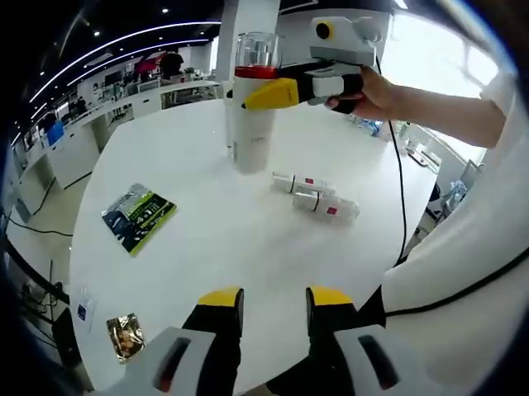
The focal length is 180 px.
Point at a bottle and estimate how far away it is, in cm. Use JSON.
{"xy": [289, 183], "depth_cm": 31.6}
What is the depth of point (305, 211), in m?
0.301
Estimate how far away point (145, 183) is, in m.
0.305
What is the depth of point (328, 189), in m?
0.313
